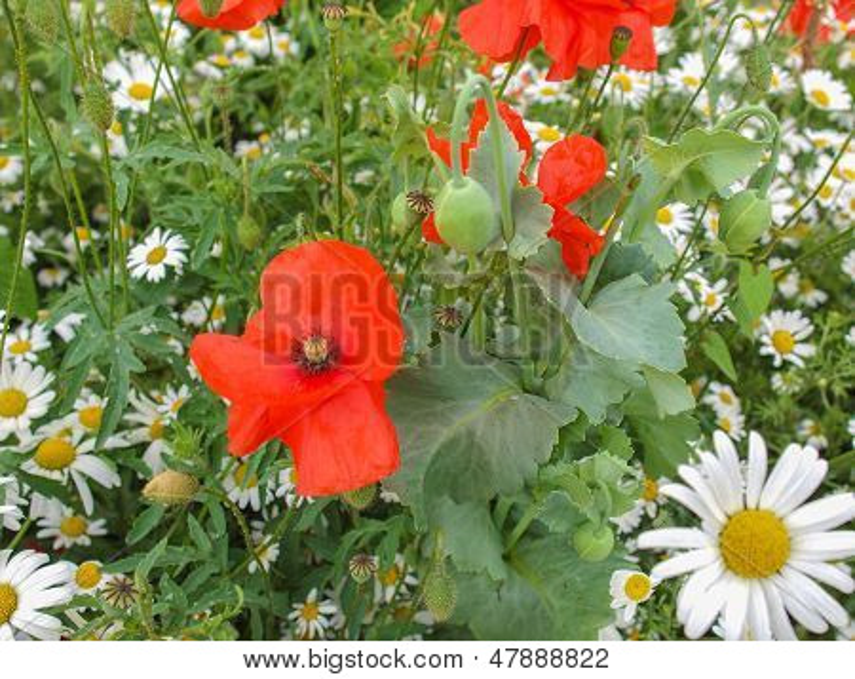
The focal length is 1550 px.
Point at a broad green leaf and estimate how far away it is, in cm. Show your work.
Position in the image: (468, 426)
Opposite edges: (398, 432), (570, 419)
Apparent size = sqrt((570 - 398)**2 + (432 - 419)**2) = 172 px
Physical size ~ 5.1 cm
Distance from the camera = focal length * physical size / apparent size = 1550 * 5.1 / 172 = 46.0 cm
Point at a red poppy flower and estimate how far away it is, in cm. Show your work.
Position in the image: (314, 368)
Opposite edges: (314, 242), (314, 495)
Apparent size = 495 - 242 = 253 px
Physical size ~ 6.8 cm
Distance from the camera = focal length * physical size / apparent size = 1550 * 6.8 / 253 = 41.7 cm
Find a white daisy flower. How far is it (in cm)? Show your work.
Position in the image: (69, 459)
Opposite edges: (27, 438), (118, 485)
Apparent size = sqrt((118 - 27)**2 + (485 - 438)**2) = 102 px
Physical size ~ 3.8 cm
Distance from the camera = focal length * physical size / apparent size = 1550 * 3.8 / 102 = 57.7 cm
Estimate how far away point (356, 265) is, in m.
0.414
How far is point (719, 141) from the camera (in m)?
0.410
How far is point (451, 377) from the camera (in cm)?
45.9
